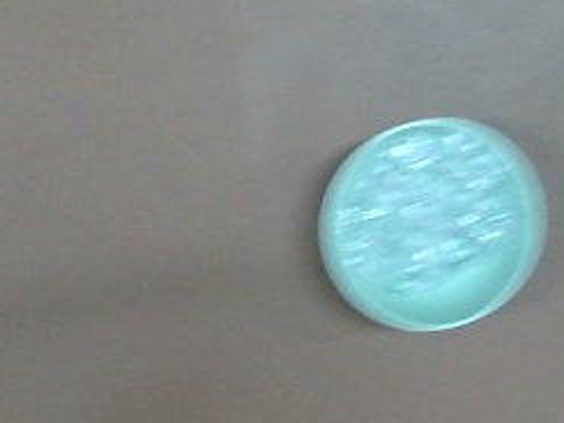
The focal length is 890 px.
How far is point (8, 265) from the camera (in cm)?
63.0
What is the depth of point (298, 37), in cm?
59.1
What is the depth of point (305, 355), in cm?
63.7
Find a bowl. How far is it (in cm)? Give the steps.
Position in the image: (433, 219)
Endpoints: (318, 225), (546, 225)
Apparent size = 546 − 318 = 228 px
Actual size ≈ 14.5 cm
Depth = focal length × actual size / apparent size = 890 × 14.5 / 228 = 56.6 cm
